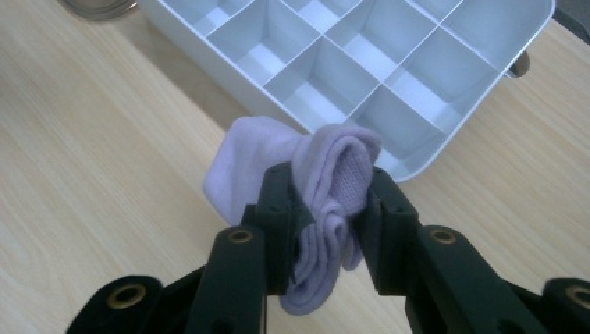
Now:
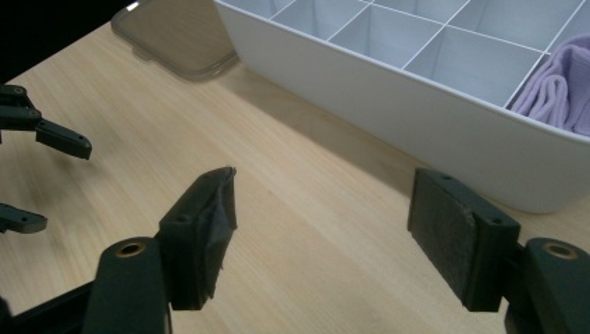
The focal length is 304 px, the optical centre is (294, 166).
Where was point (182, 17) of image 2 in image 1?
out of view
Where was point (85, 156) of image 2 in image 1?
out of view
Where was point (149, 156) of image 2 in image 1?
[38, 103]
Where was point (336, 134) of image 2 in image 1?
[225, 108]
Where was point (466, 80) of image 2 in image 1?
[337, 80]
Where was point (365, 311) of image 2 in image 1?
hidden
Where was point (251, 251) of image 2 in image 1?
[140, 206]
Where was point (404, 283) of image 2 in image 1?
hidden
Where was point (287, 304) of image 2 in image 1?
[166, 248]
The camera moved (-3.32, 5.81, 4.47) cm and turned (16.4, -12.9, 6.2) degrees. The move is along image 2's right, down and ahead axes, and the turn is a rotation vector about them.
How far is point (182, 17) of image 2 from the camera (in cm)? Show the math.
In image 1: out of view, so can't triangulate
Depth ≈ 39.2 cm
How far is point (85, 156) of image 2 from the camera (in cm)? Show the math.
In image 1: out of view, so can't triangulate
Depth ≈ 25.9 cm
